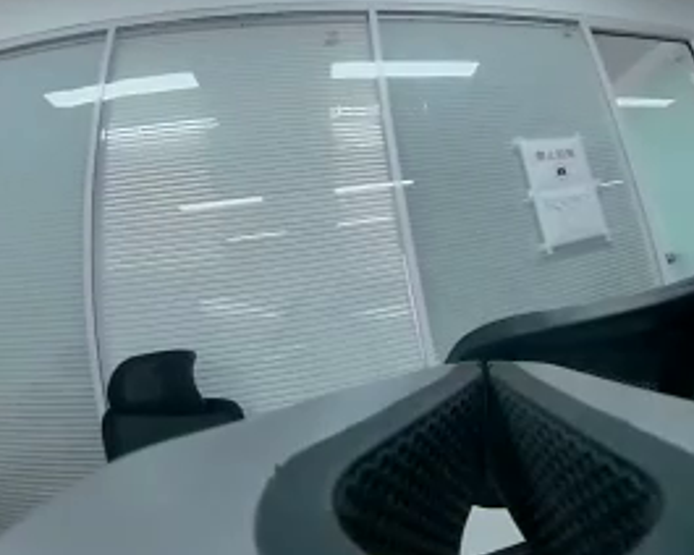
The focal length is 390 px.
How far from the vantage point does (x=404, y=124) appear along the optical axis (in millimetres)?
1331

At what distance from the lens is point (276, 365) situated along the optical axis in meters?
1.25

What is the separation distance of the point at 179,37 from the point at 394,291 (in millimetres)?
1178

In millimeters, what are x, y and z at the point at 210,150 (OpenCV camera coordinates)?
(-457, -387, 1291)

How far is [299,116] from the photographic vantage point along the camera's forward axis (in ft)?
4.31

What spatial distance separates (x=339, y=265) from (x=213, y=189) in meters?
0.46

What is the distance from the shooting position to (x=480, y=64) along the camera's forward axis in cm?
135.4

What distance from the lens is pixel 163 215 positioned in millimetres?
1269

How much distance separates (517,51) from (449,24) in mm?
322

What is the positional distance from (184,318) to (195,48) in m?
0.91

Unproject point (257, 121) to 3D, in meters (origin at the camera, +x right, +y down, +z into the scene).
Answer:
(-0.319, -0.500, 1.306)

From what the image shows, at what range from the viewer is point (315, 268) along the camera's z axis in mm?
1287

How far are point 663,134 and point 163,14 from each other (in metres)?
2.27

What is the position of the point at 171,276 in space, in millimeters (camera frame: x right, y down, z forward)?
(-529, 10, 1257)

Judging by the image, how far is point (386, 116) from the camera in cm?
132.5

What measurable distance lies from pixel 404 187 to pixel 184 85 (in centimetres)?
84.1

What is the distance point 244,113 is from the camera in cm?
130.5

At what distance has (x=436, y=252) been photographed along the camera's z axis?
1.31m
